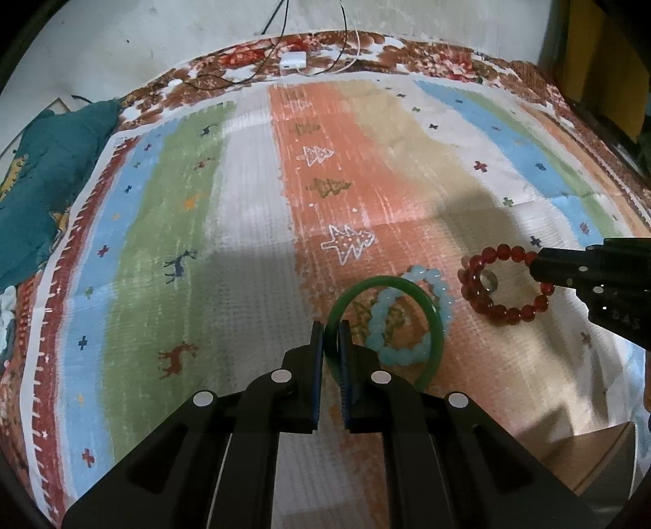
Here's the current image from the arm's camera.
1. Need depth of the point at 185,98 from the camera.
It's about 43.2 centimeters away.
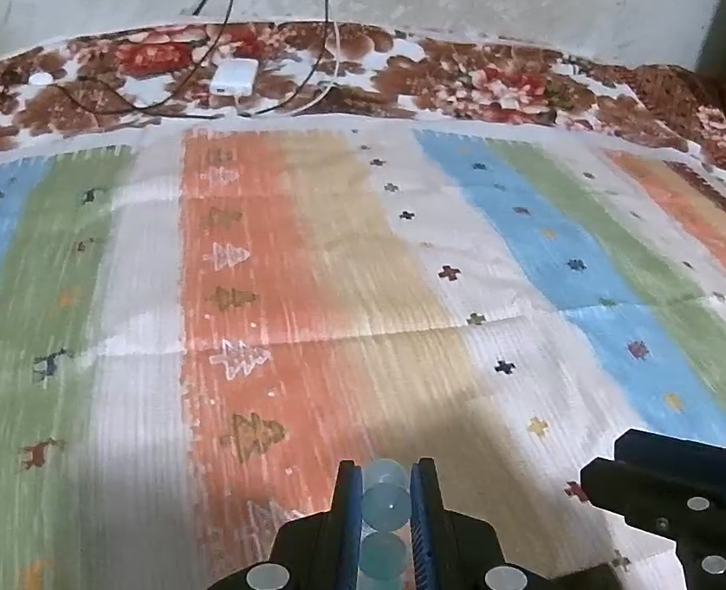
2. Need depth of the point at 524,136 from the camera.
It's about 81.7 centimeters away.
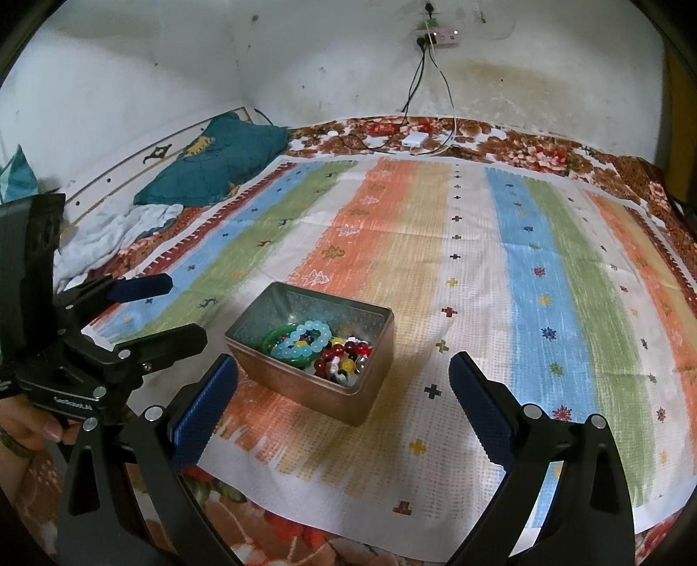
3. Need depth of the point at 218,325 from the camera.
It's about 33.1 centimeters away.
